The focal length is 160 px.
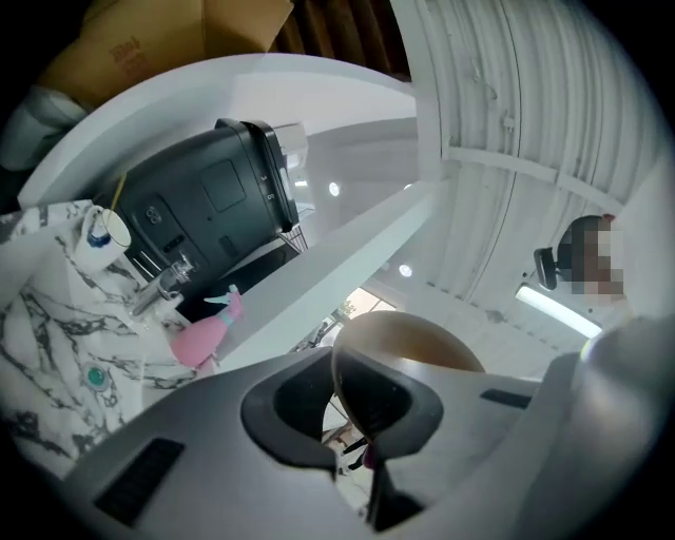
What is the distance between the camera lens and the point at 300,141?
54.28 inches

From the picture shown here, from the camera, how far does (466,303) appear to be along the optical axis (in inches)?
76.29

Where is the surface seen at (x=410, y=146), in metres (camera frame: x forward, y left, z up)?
(2.122, -1.253, 2.088)

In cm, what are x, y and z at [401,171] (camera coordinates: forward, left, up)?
(254.3, -120.7, 183.6)

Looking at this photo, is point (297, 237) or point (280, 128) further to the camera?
point (297, 237)

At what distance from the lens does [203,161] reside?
1.189 feet

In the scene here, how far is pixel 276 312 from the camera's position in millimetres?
516

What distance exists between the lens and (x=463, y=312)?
1881mm

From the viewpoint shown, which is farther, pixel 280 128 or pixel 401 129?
pixel 401 129

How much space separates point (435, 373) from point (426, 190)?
142.3 centimetres

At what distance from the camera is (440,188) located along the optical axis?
1.20 meters

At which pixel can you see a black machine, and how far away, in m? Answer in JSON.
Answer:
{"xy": [210, 206], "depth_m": 0.443}

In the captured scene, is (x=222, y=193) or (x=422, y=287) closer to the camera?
(x=222, y=193)

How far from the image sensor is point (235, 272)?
870mm

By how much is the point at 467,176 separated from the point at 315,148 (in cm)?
367.5

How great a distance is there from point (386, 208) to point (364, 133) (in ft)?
8.92

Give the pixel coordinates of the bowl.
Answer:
(406, 354)

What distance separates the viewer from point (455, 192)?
1.33 metres

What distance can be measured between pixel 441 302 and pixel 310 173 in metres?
4.61
